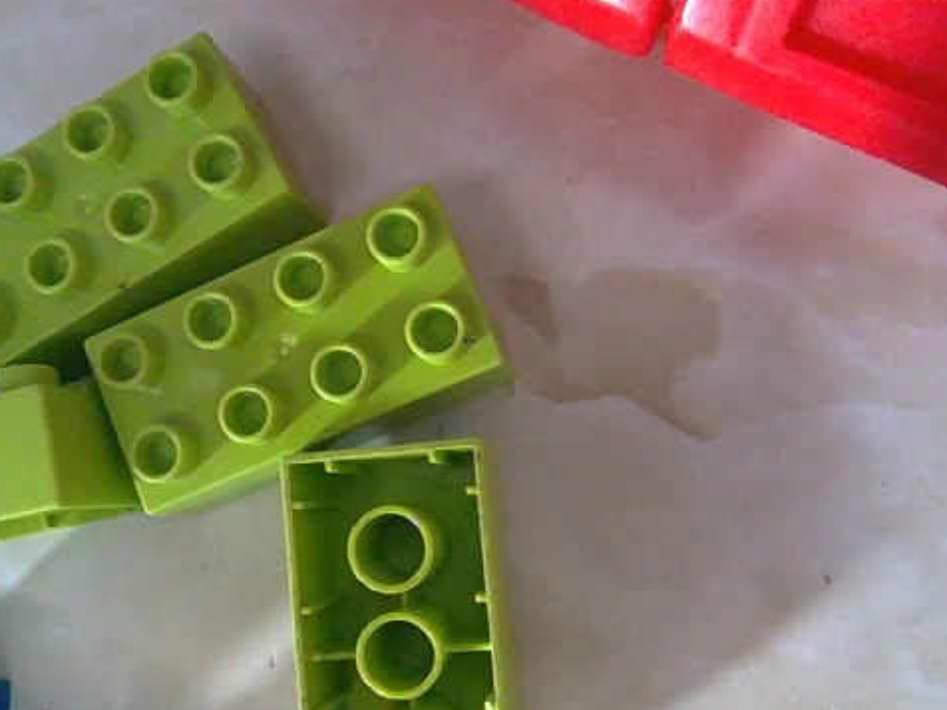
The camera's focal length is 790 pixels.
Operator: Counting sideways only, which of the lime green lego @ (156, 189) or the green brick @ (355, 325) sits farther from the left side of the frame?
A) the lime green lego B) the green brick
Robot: B) the green brick
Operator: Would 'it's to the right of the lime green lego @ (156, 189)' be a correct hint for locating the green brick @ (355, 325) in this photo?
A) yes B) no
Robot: A) yes
